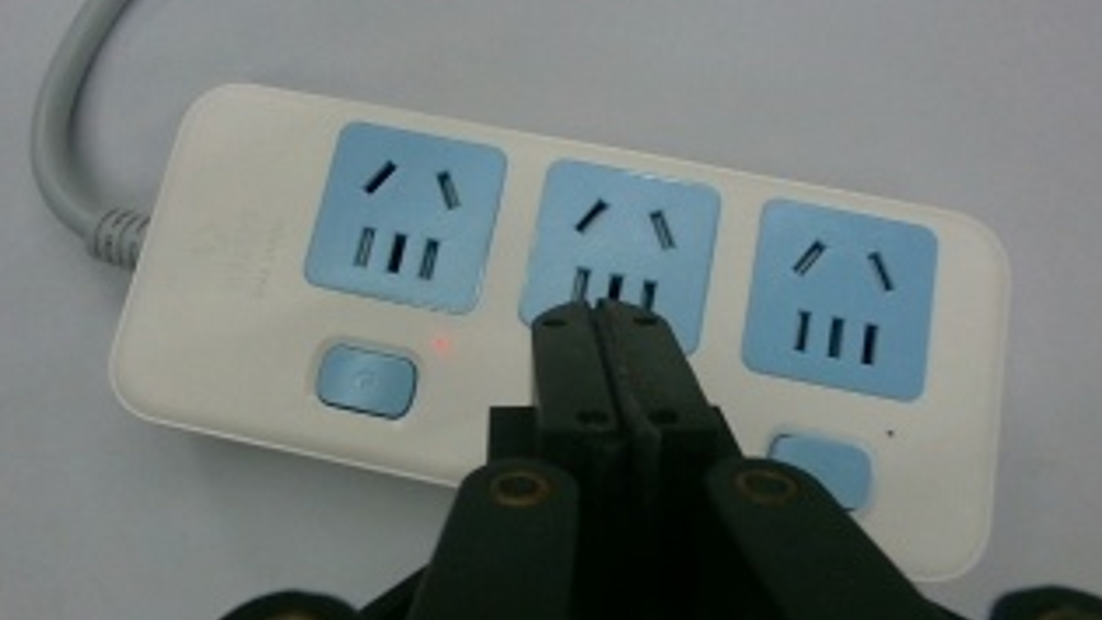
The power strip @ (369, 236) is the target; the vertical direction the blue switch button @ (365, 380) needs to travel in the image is up.
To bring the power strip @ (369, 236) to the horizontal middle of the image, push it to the right.
